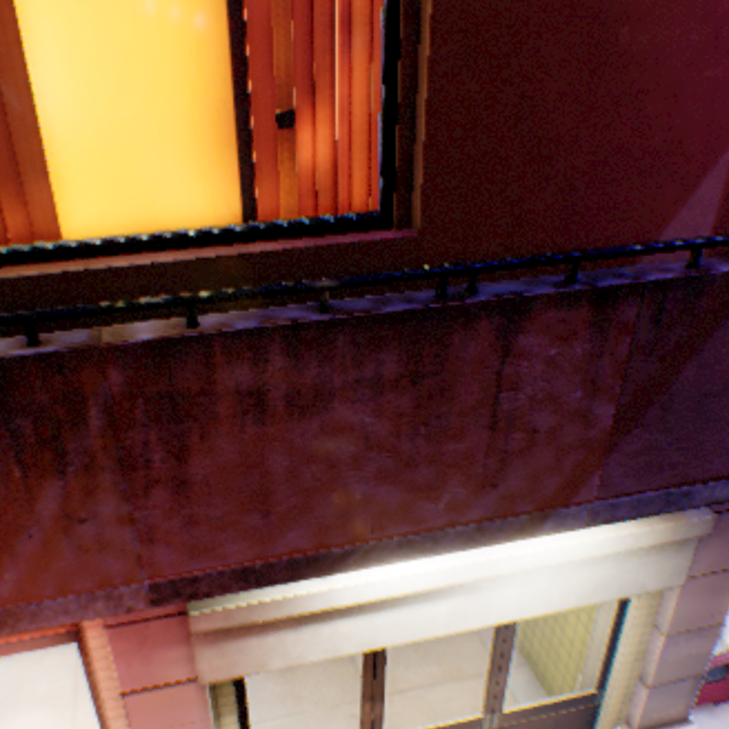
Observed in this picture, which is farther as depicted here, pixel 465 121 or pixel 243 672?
pixel 243 672

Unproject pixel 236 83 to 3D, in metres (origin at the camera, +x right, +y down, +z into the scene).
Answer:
(-0.71, -1.51, 3.93)

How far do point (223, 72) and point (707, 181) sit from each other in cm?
280

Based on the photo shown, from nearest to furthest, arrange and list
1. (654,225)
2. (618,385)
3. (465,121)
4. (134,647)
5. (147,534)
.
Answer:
1. (147,534)
2. (618,385)
3. (465,121)
4. (134,647)
5. (654,225)

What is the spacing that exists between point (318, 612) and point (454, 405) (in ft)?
7.07

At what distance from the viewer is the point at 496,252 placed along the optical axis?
4132 mm

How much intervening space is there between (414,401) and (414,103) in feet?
5.80

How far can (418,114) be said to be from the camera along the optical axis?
374 cm

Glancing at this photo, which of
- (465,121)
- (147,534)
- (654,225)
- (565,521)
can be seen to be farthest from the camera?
(654,225)

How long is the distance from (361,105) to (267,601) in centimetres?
283

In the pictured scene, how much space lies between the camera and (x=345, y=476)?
2.82 m

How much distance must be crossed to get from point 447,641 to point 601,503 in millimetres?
5279

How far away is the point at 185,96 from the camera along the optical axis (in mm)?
3873

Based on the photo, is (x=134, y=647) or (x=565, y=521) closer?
(x=565, y=521)

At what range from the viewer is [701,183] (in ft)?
14.2

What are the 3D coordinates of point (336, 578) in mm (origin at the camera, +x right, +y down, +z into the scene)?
(-183, 1317, 4250)

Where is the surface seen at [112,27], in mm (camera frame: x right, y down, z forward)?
(-1294, -1694, 3631)

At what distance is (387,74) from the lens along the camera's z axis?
3.66 metres

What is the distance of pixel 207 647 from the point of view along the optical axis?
4.21 m

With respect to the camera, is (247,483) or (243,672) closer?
(247,483)

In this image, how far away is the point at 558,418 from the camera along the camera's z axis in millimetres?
3021

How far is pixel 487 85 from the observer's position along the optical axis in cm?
371

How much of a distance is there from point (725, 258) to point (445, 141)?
1449 mm
